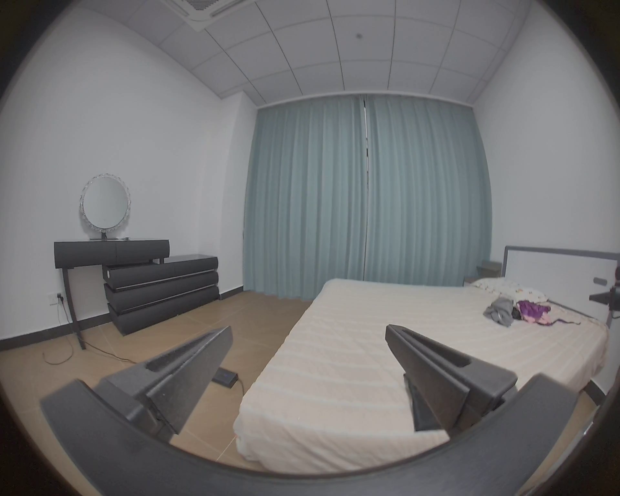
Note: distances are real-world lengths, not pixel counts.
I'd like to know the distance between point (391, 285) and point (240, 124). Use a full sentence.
The estimated distance from point (240, 124) to point (391, 285) is 8.9 ft.
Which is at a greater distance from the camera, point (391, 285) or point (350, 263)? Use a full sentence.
Comparing how far point (391, 285) and point (350, 263) are from the camera, the farther is point (350, 263).
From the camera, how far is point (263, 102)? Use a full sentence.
Point (263, 102) appears at a camera distance of 6.6 ft.
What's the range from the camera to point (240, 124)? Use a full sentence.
The z-distance from the camera to point (240, 124) is 6.2 ft.
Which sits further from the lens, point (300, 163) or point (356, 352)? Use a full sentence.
Measured from the camera, the farther of point (356, 352) and point (300, 163) is point (300, 163).
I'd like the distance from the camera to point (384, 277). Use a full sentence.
The camera sees point (384, 277) at a depth of 5.9 ft.
